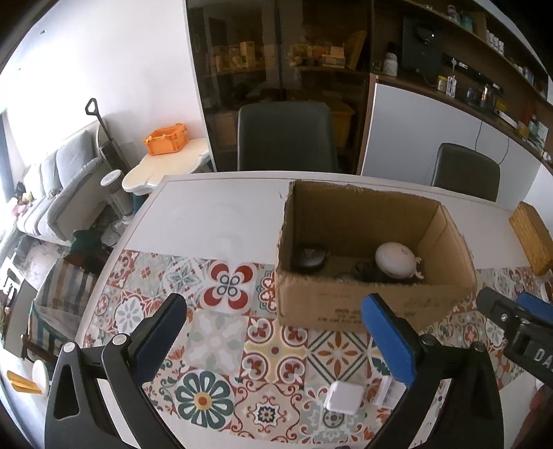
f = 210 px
Pixel 328,201 has a depth from the camera of 283 mm.
The camera depth at pixel 179,312 is 95 mm.
Pixel 269,319 lies at roughly 305 mm from the camera.
In this image, the depth of pixel 290,305 is roughly 221 mm.
distance from pixel 328,201 to pixel 293,138 is roughly 588 mm
